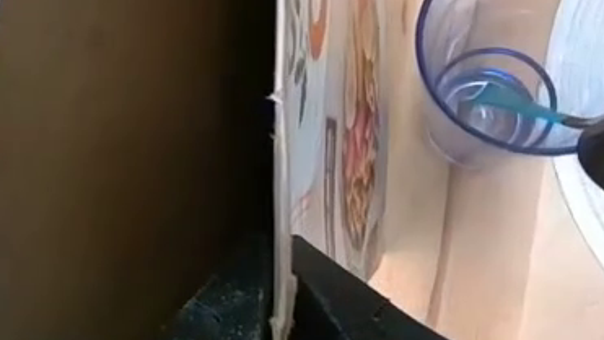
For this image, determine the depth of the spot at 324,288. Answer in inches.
3.2
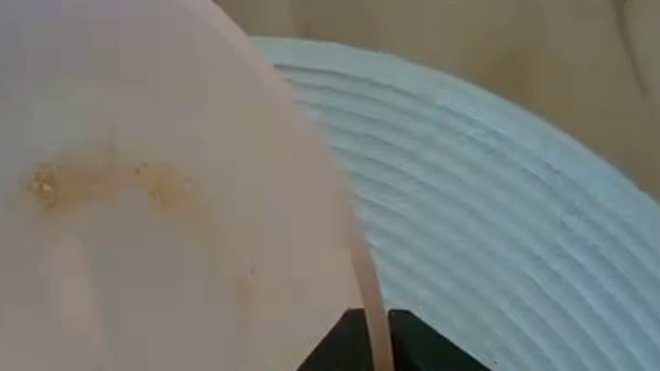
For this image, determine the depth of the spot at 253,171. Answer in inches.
5.0
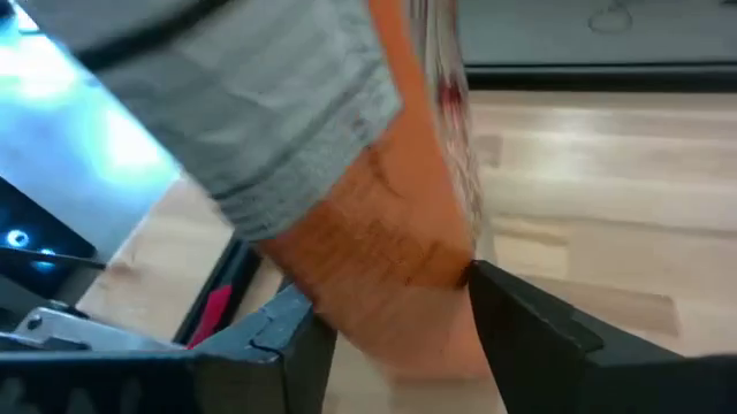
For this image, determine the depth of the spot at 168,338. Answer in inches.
10.2
